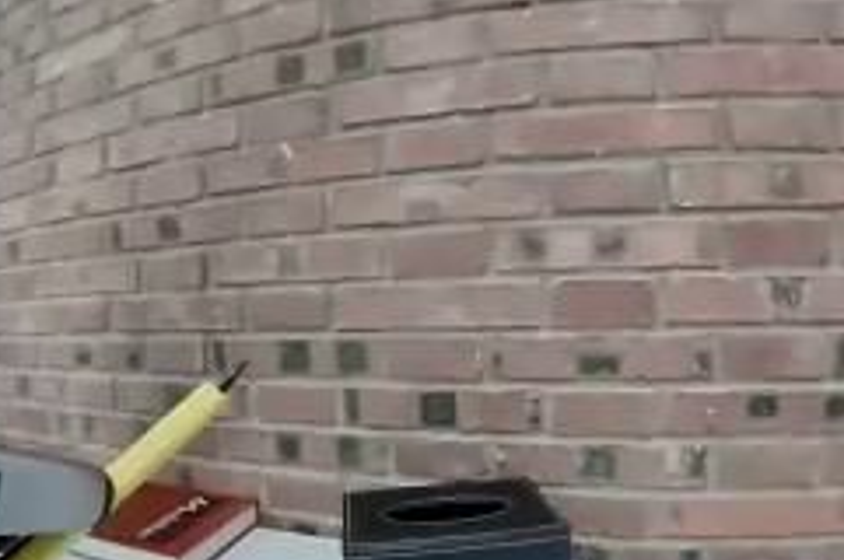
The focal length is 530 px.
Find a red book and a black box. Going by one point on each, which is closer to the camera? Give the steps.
Red book: at (169, 530), depth: about 56.3 cm
Black box: at (481, 530), depth: about 43.4 cm
Comparison: 43.4 < 56.3
Answer: black box
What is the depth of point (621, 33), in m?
0.486
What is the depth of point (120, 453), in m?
0.720
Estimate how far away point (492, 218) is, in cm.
54.2
